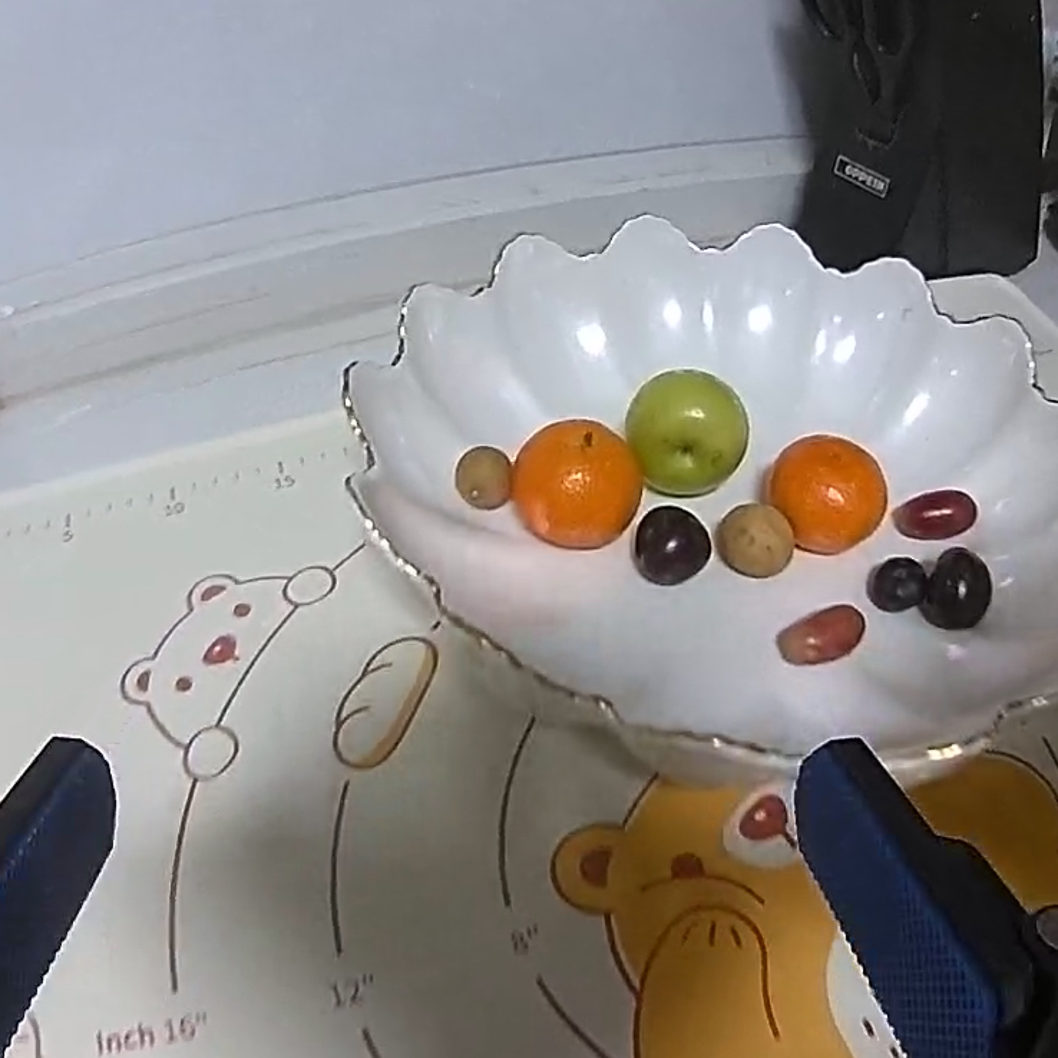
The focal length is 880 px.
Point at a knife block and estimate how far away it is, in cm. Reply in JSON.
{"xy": [932, 102], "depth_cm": 38.6}
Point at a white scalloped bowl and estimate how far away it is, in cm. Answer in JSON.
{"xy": [968, 446], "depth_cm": 32.8}
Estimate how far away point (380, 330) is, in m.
0.467
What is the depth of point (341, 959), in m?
0.222
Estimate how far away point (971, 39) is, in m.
0.362
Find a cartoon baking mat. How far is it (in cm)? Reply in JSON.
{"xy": [179, 962], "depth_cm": 22.0}
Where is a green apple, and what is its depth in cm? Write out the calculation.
Location: (688, 432)
Opposite edges: (662, 371), (714, 490)
Size in pixels = sqrt((714 - 662)^2 + (490 - 371)^2) = 130 px
Physical size: about 4.9 cm
Distance from the camera = focal length * physical size / size in pixels = 880 * 4.9 / 130 = 33.2 cm
